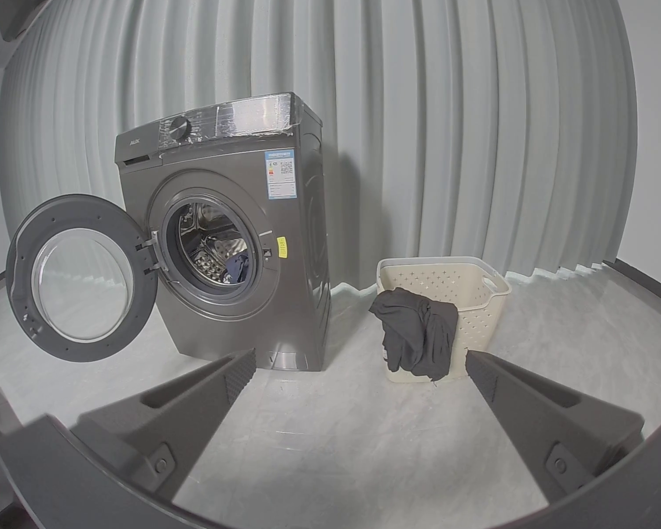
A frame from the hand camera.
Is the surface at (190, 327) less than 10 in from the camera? no
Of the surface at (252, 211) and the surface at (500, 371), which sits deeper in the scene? surface at (252, 211)
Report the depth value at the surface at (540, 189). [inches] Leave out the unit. 34.7
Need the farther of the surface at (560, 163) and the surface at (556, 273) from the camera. surface at (556, 273)
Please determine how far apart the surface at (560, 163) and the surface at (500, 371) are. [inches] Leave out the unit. 58.6
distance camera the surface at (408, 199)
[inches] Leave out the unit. 39.5
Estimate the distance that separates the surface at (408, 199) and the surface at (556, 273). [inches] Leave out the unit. 46.8
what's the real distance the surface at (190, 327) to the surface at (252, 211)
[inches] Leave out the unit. 20.3
